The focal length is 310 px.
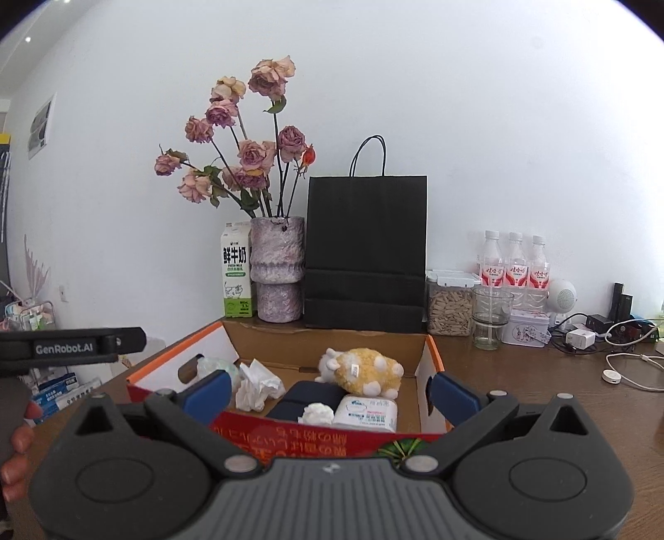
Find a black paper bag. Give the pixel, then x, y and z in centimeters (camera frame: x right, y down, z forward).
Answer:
(366, 254), at (7.0, -9.4, 62.3)

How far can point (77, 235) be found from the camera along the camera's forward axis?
100.7 cm

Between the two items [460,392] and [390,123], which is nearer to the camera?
[460,392]

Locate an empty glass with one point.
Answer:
[491, 318]

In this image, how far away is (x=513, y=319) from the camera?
55.0 centimetres

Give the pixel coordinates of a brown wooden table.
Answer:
(540, 399)

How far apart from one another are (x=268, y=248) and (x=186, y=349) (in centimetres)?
33.4

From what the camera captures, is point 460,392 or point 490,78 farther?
point 490,78

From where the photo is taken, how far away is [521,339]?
1.800 ft

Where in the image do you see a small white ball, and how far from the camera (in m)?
(318,414), 0.270 m

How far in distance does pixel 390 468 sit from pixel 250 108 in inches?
35.17

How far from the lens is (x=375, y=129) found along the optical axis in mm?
652

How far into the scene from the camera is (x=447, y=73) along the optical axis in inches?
22.37

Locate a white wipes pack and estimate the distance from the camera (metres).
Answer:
(367, 413), 0.288 metres

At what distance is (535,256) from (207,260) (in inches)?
34.43

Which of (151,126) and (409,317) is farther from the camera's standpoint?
(151,126)

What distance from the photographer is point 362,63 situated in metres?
0.61

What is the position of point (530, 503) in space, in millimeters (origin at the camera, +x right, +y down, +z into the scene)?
(36, 37, 38)

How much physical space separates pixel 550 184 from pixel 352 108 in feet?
1.72

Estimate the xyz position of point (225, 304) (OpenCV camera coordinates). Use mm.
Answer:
(-268, 11, 742)

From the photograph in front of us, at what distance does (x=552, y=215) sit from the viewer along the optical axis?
0.59 meters

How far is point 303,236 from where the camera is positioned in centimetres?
69.6
